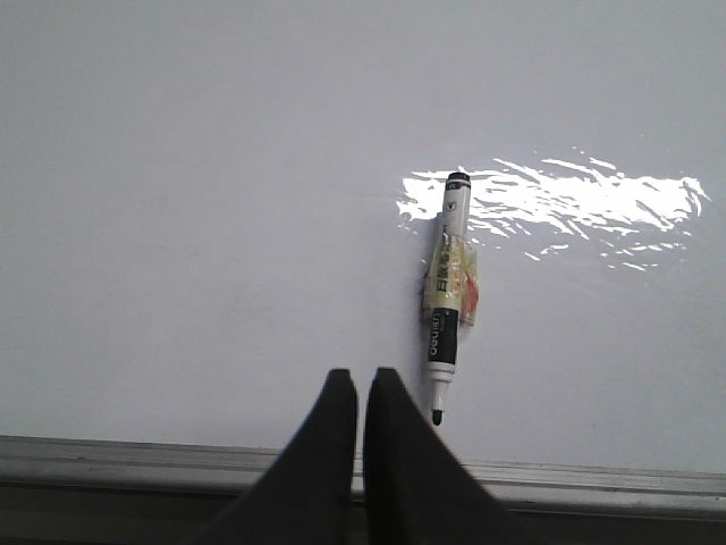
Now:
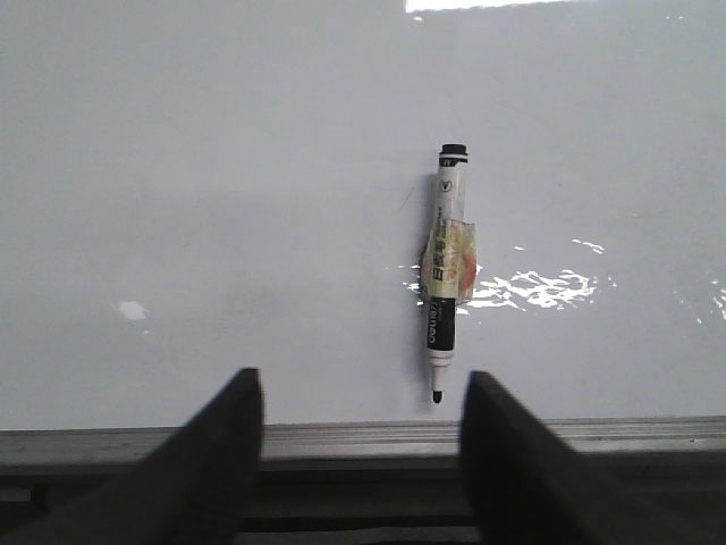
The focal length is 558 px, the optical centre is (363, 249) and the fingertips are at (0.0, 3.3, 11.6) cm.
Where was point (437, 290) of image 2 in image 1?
[440, 301]
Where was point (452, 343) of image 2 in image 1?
[454, 358]
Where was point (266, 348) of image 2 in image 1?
[258, 359]
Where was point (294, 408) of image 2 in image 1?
[279, 430]
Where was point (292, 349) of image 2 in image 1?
[286, 363]
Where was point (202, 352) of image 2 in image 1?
[189, 360]
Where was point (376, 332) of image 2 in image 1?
[373, 353]
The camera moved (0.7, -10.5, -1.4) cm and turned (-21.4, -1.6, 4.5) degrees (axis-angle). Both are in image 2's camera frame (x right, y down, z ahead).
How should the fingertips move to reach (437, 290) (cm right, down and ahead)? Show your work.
In image 1: (440, 301)
Lens distortion: small
Corrected for the turn = (440, 301) rotated by (21.4, 1.6, -4.5) degrees = (455, 81)
Shift in y = 81 - 290 = -209 px
Pixels from centre = 81 - 249 = -168 px
Depth = (focal length * move down - pixels from centre * move ahead) / shift = (558 * (-10.5) - (-168) * (-1.4)) / (-209) = (-5859 - 235.2) / (-209) = -6094.2 / (-209) = 29.2 cm
Right of the camera = (x - centre x) * depth / focal length = (437 - 363) * 29.2 / 558 = 3.9 cm
Down from the camera = (y - centre y) * depth / focal length = (290 - 249) * 29.2 / 558 = 2.1 cm
From the fingertips = (right, down, depth) - fingertips = (3.9, 2.1, 29.2) - (0.0, 3.3, 11.6) = (3.9, -1.2, 17.6) cm
Would the fingertips close on that exact spot? no
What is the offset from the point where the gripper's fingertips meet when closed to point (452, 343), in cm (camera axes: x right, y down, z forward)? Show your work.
In image 1: (454, 358)
Lens distortion: small
Corrected for the turn = (454, 358) rotated by (21.4, 1.6, -4.5) degrees = (470, 139)
Shift in y = 139 - 343 = -204 px
Pixels from centre = 139 - 249 = -110 px
Depth = (focal length * move down - pixels from centre * move ahead) / shift = (558 * (-10.5) - (-110) * (-1.4)) / (-204) = (-5859 - 154) / (-204) = -6013 / (-204) = 29.5 cm
Right of the camera = (x - centre x) * depth / focal length = (452 - 363) * 29.5 / 558 = 4.7 cm
Down from the camera = (y - centre y) * depth / focal length = (343 - 249) * 29.5 / 558 = 5.0 cm
From the fingertips = (right, down, depth) - fingertips = (4.7, 5.0, 29.5) - (0.0, 3.3, 11.6) = (4.7, 1.7, 17.9) cm
Would the fingertips close on that exact spot? no
